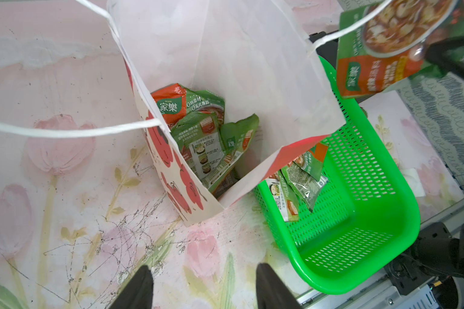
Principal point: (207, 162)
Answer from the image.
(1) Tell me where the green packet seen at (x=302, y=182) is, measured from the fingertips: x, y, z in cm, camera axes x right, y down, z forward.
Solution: (17.9, -1.3, 27.8)
